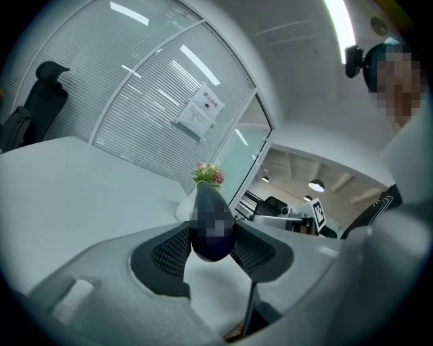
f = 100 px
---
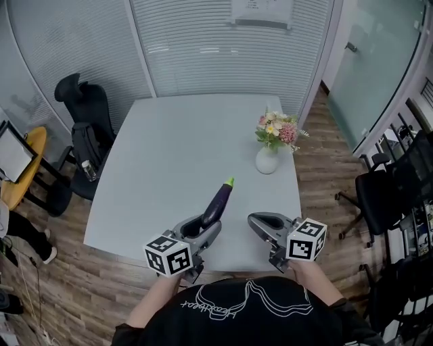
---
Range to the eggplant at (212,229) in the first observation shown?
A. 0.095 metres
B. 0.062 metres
A. 0.095 metres
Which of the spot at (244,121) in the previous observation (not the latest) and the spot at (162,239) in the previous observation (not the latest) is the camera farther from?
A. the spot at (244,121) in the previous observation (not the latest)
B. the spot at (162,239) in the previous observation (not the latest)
A. the spot at (244,121) in the previous observation (not the latest)
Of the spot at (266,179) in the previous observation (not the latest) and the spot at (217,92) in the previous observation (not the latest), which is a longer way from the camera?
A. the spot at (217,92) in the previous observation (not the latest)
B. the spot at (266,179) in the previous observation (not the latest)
B. the spot at (266,179) in the previous observation (not the latest)
